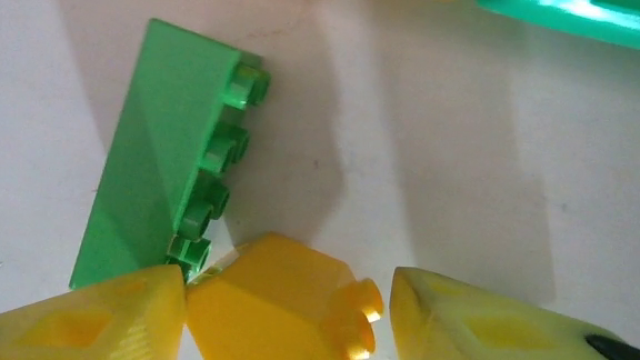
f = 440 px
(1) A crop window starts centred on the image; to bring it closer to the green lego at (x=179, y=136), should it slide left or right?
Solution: Left
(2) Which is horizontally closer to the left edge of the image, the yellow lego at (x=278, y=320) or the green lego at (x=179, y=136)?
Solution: The green lego
